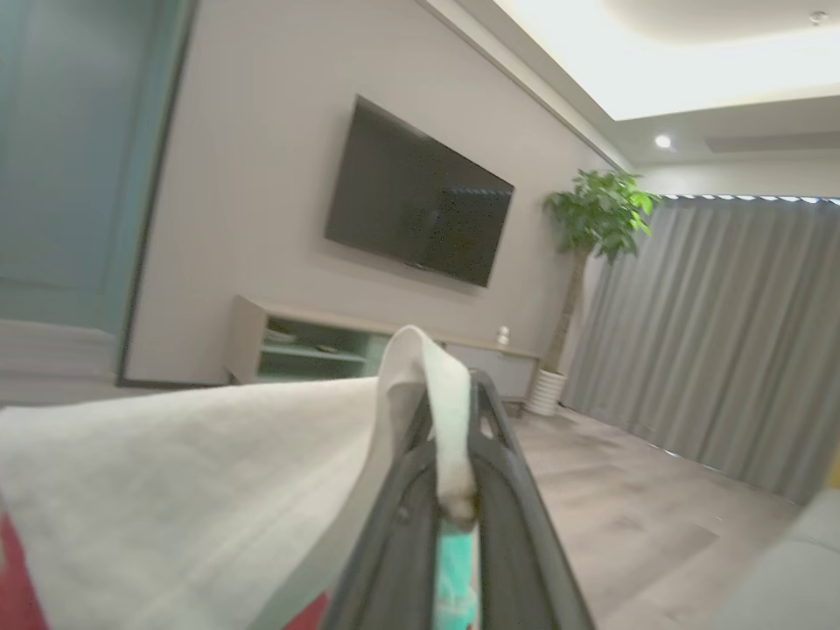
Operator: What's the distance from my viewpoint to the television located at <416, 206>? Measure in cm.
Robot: About 247.5 cm.
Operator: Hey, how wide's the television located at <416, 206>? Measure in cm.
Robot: 71.7 cm
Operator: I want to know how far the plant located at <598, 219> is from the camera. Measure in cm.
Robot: Somewhere near 322.4 cm.
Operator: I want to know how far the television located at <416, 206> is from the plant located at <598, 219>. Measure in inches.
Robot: Approximately 59.4 in.
